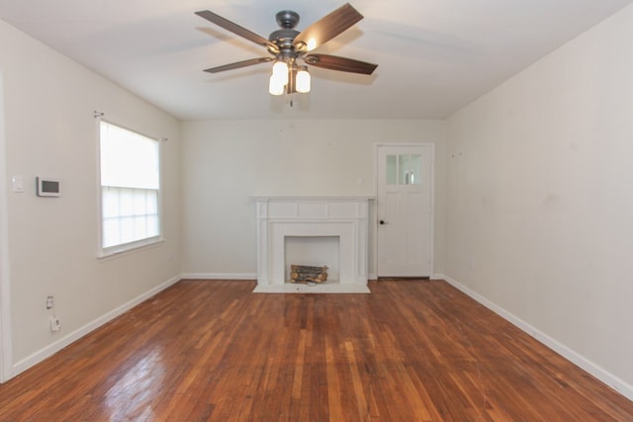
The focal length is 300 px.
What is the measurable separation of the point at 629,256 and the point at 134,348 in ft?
12.4

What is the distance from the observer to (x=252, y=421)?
174 cm

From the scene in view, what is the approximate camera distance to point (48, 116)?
2.49m

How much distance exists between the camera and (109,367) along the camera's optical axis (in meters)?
2.30

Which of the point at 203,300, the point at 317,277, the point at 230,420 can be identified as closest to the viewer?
the point at 230,420

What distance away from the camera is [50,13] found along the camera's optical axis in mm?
2035

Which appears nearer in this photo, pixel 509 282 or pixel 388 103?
pixel 509 282

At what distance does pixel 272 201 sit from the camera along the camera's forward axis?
4.44 m

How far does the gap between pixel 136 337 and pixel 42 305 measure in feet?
2.53

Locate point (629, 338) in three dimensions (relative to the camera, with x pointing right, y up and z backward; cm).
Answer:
(204, -83, -197)

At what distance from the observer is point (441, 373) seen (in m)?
2.23

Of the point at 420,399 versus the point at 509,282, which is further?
the point at 509,282

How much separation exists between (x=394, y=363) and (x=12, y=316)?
2829 mm

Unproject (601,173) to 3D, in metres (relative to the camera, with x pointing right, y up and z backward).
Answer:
(2.05, 0.27, -2.17)

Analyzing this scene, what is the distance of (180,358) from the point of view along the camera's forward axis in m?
2.43

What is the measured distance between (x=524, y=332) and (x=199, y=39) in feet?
12.6

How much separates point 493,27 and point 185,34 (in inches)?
89.5

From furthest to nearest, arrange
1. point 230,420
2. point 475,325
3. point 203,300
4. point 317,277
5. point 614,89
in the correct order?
point 317,277 → point 203,300 → point 475,325 → point 614,89 → point 230,420

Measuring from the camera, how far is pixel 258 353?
251 cm

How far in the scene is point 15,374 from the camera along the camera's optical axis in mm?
2170

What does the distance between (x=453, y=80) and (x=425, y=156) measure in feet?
5.63

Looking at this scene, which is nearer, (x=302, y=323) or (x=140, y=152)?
(x=302, y=323)

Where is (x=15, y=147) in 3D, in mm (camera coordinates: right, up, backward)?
(-2198, 462, -2209)
